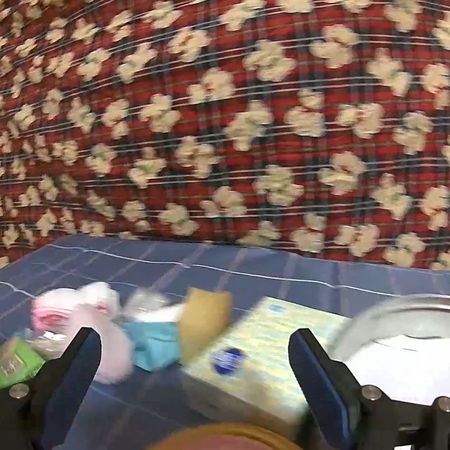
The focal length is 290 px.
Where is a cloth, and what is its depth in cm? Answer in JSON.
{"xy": [238, 269], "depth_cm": 46.5}
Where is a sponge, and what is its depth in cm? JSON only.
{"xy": [205, 321], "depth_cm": 25.3}
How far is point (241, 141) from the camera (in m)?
0.44
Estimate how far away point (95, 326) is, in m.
0.24
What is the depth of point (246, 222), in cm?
51.0
